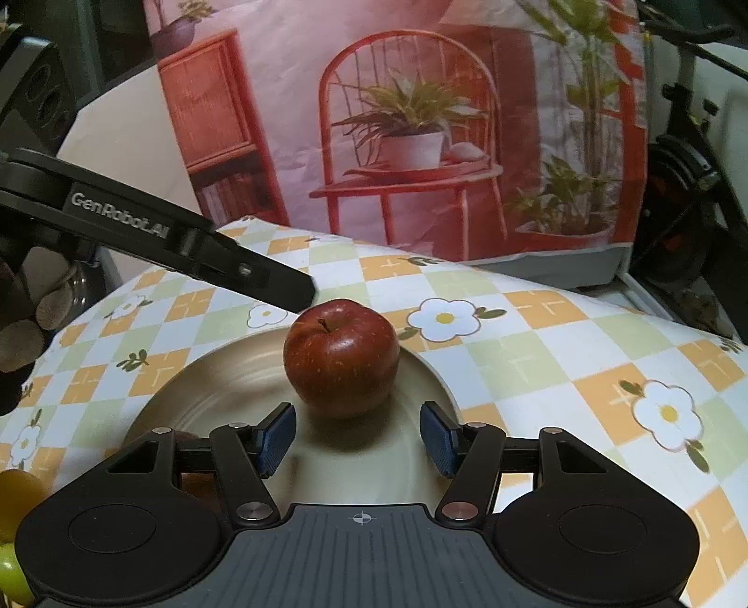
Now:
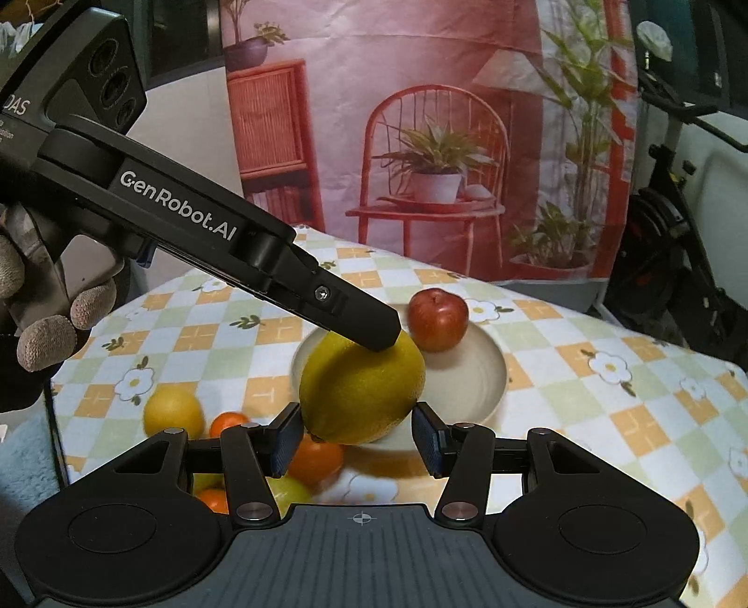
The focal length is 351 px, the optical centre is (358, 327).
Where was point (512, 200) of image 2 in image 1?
[509, 158]
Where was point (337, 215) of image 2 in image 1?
[300, 199]
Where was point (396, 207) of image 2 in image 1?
[369, 181]
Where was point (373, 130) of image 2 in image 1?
[327, 94]
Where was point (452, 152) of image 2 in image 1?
[427, 107]
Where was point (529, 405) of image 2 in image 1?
hidden
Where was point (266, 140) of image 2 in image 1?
[207, 126]
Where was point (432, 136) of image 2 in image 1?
[400, 91]
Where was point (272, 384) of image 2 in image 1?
hidden
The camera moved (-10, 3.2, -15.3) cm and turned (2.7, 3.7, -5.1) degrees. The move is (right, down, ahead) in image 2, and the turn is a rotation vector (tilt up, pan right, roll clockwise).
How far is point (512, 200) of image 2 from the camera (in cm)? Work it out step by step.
Same point in image 1: (509, 158)
Lens distortion: too large to triangulate
Depth ~ 90.4 cm
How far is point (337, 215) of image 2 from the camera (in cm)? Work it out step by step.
Same point in image 1: (300, 199)
Lens distortion: too large to triangulate
Depth ~ 91.7 cm
